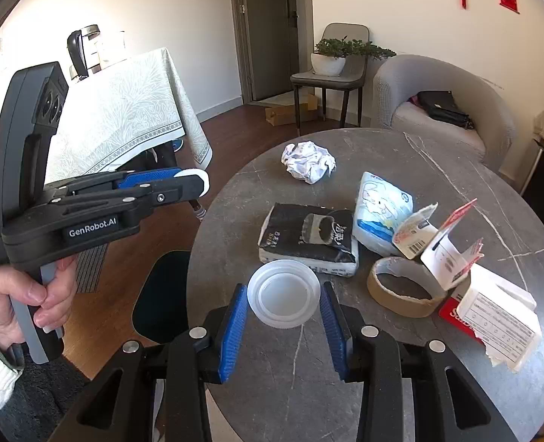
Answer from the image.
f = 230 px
From where this photo was taken, how far away is the black packet @ (308,238) in centimetres? Tell me briefly. Answer: About 16.8 cm from the camera.
For this image, determine the depth of the blue-white tissue pack @ (382,207). I need it in centimetres. Tell me briefly. Answer: About 17.0 cm from the camera.
How much further from the lens than the crumpled paper ball @ (309,160) is the point at (226,178) in centimetres? Tell me briefly. Answer: Roughly 99.3 cm.
Measure the blue-white tissue pack @ (382,207) to the point at (378,266), straight line. I need it in centimetres. Tell me briefly. Answer: Around 4.9 cm, point to point.
Pick the nearer of the point at (193,331) and the cloth-covered table @ (122,106). Tell me briefly. Answer: The point at (193,331) is closer to the camera.
